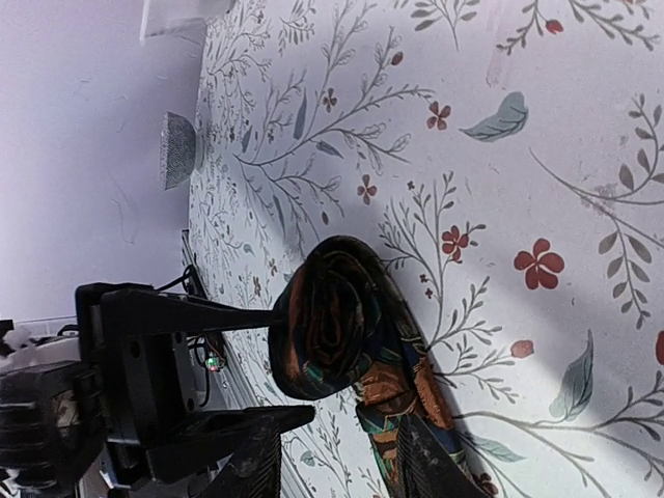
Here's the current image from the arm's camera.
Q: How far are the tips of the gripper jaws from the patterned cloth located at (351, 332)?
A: I estimate 6.2 cm.
